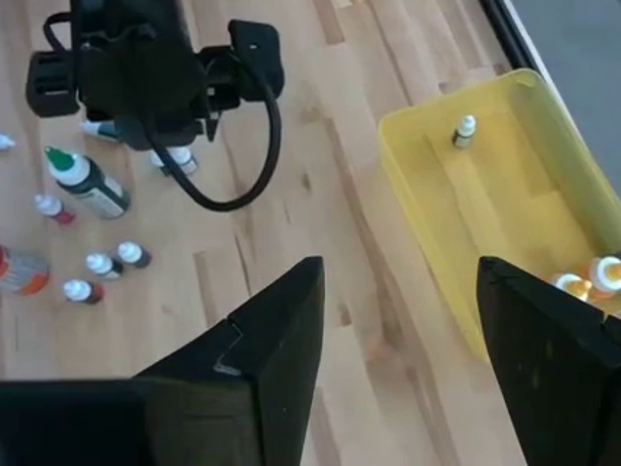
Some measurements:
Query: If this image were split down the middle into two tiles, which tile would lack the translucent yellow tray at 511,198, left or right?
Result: Left.
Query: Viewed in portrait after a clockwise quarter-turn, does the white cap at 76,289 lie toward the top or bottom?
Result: Top.
